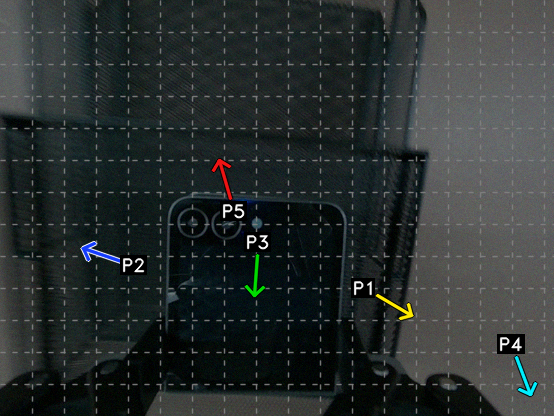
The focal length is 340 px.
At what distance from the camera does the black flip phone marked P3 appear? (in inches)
Around 5.8in
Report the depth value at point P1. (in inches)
Around 15.2in
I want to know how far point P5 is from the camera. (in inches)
Around 13.2in
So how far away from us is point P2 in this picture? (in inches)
Around 10.8in
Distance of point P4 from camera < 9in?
No
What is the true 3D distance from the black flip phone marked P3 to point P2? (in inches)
Around 7.8in
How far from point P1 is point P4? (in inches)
Around 7.6in
